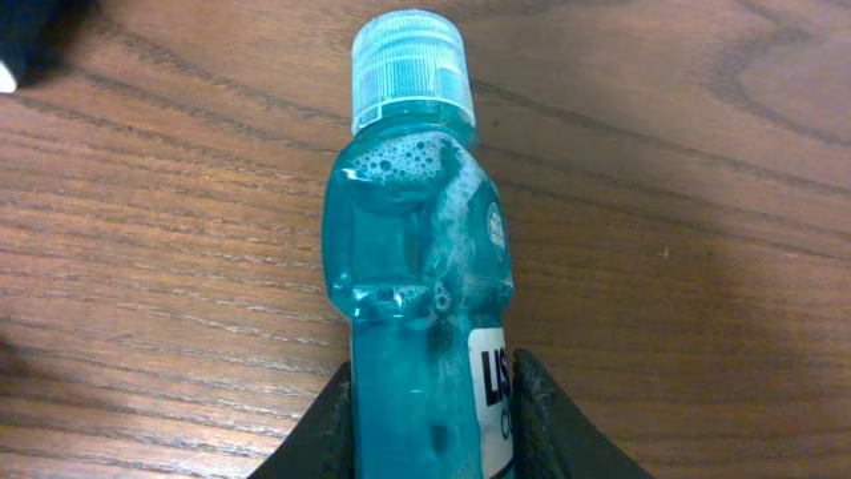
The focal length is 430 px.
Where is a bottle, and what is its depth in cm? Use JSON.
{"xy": [415, 241], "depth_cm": 8.2}
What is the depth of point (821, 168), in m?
0.168
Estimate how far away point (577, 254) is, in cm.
14.8
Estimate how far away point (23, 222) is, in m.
0.128
